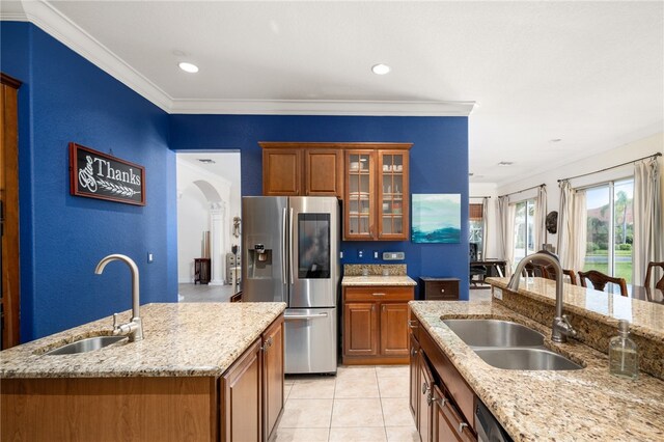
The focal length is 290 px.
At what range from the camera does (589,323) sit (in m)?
1.29

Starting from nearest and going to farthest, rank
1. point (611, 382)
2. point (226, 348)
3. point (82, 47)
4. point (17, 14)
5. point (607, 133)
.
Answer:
point (611, 382) → point (226, 348) → point (17, 14) → point (82, 47) → point (607, 133)

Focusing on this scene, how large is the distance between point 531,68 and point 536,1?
3.09 ft

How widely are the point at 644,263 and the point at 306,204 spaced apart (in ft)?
15.6

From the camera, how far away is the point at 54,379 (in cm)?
111

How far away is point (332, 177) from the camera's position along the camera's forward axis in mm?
3297

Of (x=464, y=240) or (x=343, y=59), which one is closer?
(x=343, y=59)

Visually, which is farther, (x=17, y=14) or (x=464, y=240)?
(x=464, y=240)

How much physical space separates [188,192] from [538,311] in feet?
27.3

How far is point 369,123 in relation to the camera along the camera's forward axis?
3.60 metres

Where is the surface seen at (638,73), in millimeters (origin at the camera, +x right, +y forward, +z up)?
(2945, 2771, 1420)

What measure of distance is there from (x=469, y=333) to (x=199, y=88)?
348cm

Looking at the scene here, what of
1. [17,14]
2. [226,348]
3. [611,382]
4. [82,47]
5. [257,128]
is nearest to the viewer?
[611,382]

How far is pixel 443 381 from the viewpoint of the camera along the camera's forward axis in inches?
53.1

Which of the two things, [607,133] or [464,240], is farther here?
[607,133]

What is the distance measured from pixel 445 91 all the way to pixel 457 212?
1430mm

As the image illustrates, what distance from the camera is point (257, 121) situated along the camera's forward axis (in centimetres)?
359

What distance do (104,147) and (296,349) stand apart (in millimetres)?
2592

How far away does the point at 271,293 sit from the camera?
113 inches

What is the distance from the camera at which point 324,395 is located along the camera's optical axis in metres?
2.61

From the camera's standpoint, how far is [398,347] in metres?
3.09

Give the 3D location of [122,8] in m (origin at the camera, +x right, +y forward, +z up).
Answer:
(-1.46, 2.02, 1.49)

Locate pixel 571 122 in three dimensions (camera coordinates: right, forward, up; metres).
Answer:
(3.34, 4.03, 1.37)
